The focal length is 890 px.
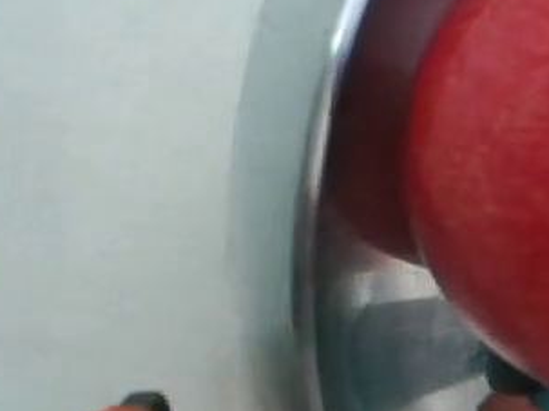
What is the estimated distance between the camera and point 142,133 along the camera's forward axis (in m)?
0.145

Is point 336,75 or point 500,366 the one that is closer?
point 336,75

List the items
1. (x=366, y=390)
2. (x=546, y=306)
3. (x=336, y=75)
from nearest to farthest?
(x=546, y=306) → (x=336, y=75) → (x=366, y=390)

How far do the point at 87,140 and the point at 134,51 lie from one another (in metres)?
0.016

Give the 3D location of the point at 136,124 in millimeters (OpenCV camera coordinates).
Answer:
(-22, -13, 144)

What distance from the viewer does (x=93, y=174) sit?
144 millimetres

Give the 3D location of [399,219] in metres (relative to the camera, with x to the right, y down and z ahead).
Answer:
(0.022, 0.003, 0.155)

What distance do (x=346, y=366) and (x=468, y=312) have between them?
0.112 ft

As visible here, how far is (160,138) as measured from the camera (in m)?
0.146

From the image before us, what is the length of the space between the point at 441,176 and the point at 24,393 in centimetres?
7.7

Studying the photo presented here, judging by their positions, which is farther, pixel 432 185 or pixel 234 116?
pixel 234 116

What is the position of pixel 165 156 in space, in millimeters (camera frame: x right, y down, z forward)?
(-18, -8, 147)

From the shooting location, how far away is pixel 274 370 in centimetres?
16.3

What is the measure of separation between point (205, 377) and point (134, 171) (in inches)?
1.56

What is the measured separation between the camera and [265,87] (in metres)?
0.150

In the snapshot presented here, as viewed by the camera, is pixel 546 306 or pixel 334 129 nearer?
pixel 546 306

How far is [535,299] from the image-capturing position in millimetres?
117

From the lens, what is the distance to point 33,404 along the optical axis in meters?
0.149

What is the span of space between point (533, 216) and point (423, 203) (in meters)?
0.021

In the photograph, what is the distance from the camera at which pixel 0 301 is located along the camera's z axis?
144 mm

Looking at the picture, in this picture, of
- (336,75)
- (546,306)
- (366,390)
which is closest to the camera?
(546,306)

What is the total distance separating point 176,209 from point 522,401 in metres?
0.065

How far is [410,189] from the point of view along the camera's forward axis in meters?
0.135
